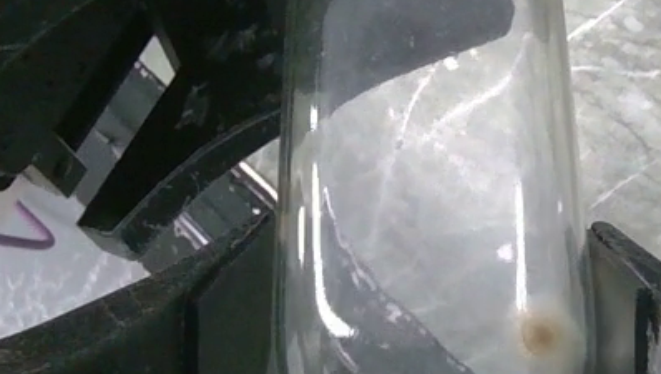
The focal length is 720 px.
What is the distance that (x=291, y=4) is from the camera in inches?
5.81

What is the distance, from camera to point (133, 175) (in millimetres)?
187

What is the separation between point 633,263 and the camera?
106 millimetres

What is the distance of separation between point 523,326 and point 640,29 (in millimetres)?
260

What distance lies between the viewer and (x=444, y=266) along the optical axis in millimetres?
118

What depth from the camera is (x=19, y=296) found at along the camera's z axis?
60.8 cm

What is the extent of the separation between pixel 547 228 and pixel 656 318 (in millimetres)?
33

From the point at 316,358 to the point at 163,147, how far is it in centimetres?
8.7

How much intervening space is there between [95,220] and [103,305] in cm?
8.5

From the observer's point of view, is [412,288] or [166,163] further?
[166,163]

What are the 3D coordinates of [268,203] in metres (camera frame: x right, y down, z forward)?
(-0.037, 0.010, 0.468)

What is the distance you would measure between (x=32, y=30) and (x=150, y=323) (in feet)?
0.175

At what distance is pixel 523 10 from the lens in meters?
0.127

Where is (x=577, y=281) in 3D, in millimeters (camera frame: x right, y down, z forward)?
(41, 16, 117)

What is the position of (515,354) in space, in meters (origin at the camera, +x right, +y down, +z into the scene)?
(0.030, 0.027, 0.113)

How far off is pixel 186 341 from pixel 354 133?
4.5 centimetres

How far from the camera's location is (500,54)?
12.5 centimetres

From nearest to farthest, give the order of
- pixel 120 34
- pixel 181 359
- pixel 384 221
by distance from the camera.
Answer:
pixel 181 359 → pixel 384 221 → pixel 120 34

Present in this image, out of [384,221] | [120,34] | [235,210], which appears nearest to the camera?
[384,221]

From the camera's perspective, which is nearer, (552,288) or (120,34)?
(552,288)

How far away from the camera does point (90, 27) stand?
0.159 meters

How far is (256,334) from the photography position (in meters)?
0.135

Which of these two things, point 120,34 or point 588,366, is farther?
point 120,34
